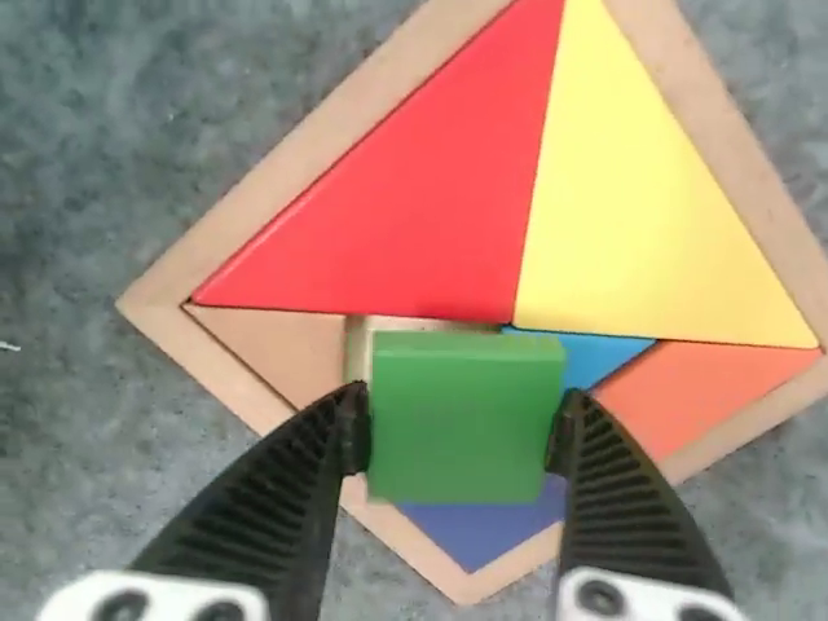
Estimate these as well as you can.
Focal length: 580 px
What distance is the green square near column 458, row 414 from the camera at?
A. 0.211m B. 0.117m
B

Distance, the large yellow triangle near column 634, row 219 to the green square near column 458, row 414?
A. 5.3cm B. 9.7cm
A

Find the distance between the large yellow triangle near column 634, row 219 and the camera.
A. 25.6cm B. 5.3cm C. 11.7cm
C

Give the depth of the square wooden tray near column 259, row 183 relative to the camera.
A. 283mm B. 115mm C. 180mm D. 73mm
B

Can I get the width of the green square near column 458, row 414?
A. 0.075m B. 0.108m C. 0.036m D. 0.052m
C

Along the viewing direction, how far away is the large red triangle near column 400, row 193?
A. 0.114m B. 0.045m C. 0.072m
A

